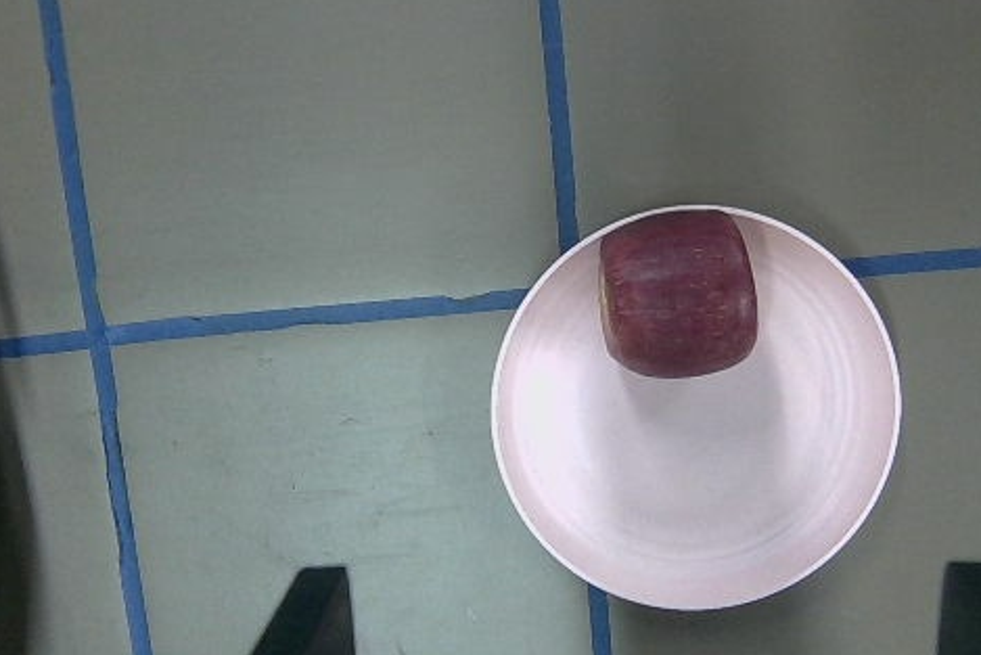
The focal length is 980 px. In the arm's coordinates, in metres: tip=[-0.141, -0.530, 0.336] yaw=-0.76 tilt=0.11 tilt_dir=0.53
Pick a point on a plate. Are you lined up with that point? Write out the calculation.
Plate: pixel (697, 492)
Going straight down, the gripper lands at: (592, 364)
Error right in the image: about 0.053 m
Error up in the image: about -0.068 m
Image right, in the arm's axes = (cos(yaw), sin(yaw)) = (cos(-0.76), sin(-0.76)) = (0.725, -0.689)
Image up, in the arm's axes = (-sin(yaw), cos(yaw)) = (0.689, 0.725)
Move = error right * image right + error up * image up = 0.053 * (0.725, -0.689) + (-0.068) * (0.689, 0.725) = (-0.008, -0.086) m
Target = tip + move = (-0.141, -0.530) + (-0.008, -0.086) = (-0.149, -0.616) m
Length of the move = sqrt((-0.008)^2 + (-0.086)^2) = 0.086 m
Lined up (within 0.02 m)? 0.086 >= 0.02, so no
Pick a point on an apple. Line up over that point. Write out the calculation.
Apple: pixel (674, 270)
Going straight down, the gripper lands at: (592, 364)
Error right in the image: about 0.034 m
Error up in the image: about 0.047 m
Image right, in the arm's axes = (cos(yaw), sin(yaw)) = (cos(-0.76), sin(-0.76)) = (0.725, -0.689)
Image up, in the arm's axes = (-sin(yaw), cos(yaw)) = (0.689, 0.725)
Move = error right * image right + error up * image up = 0.034 * (0.725, -0.689) + 0.047 * (0.689, 0.725) = (0.057, 0.011) m
Target = tip + move = (-0.141, -0.530) + (0.057, 0.011) = (-0.084, -0.519) m
Length of the move = sqrt(0.057^2 + 0.011^2) = 0.058 m
Lined up already (within 0.02 m)? 0.058 >= 0.02, so no
